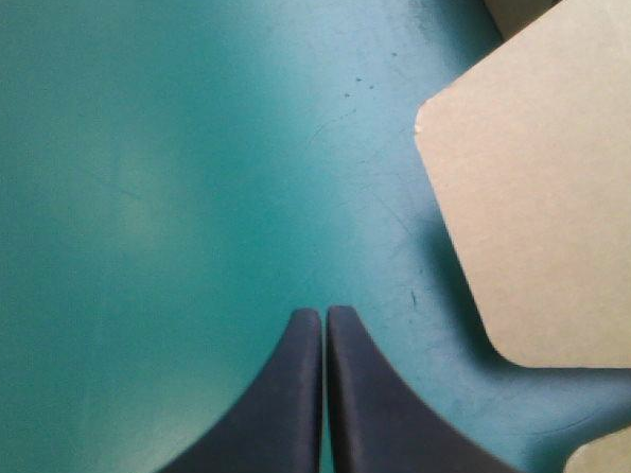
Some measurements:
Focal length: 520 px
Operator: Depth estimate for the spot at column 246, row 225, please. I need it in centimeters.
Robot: around 32.4 centimeters
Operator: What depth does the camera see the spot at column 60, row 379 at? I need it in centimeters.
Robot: around 31.3 centimeters
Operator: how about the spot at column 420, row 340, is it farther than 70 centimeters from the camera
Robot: no
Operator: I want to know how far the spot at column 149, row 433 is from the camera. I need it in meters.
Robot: around 0.295 meters
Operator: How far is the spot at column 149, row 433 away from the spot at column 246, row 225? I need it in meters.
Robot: around 0.127 meters
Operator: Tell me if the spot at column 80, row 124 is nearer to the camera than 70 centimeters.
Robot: yes
